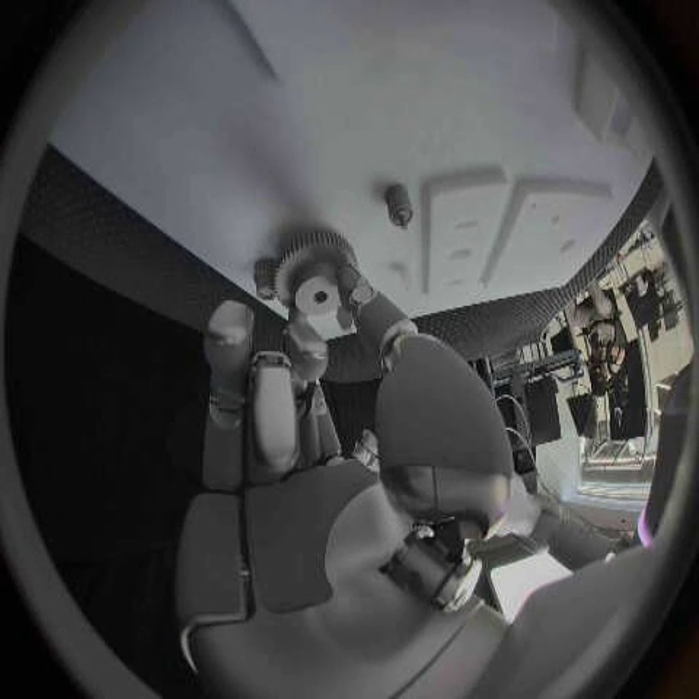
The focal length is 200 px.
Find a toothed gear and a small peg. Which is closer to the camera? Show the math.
Toothed gear: pixel (310, 268), depth ~ 12.2 cm
Small peg: pixel (395, 201), depth ~ 9.2 cm
Compare the depths: 9.2 < 12.2
Closer: small peg
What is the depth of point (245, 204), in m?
0.09
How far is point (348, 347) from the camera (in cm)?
35.2
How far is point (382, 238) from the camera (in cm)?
13.0
